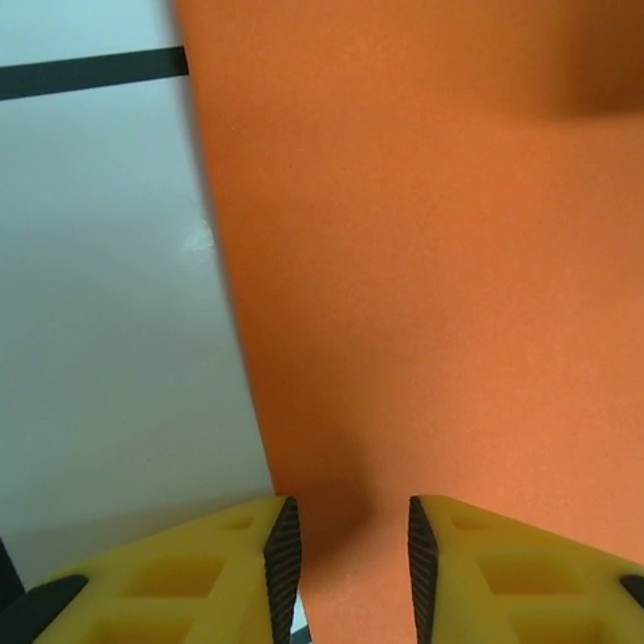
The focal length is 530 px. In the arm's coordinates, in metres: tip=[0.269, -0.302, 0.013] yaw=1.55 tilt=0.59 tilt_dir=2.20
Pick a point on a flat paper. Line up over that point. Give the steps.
Flat paper: at (442, 269)
Going straight down, the gripper lands at: (339, 506)
Gap right in the picture ≈ 0.021 m
Gap up in the picture ≈ 0.043 m
Picture right, in the arm's axes = (cos(yaw), sin(yaw)) = (cos(1.55), sin(1.55)) = (0.021, 1.000)
Picture up, in the arm's axes = (-sin(yaw), cos(yaw)) = (-1.000, 0.021)
Move = gap right × picture right + gap up × picture up = 0.021 × (0.021, 1.000) + 0.043 × (-1.000, 0.021) = (-0.043, 0.022) m
Goal = tip + move = (0.269, -0.302) + (-0.043, 0.022) = (0.226, -0.280) m
Distance to move = √((-0.043)² + 0.022²) = 0.048 m
Lined up before the move (within 0.02 m)? 0.048 ≥ 0.02, so no
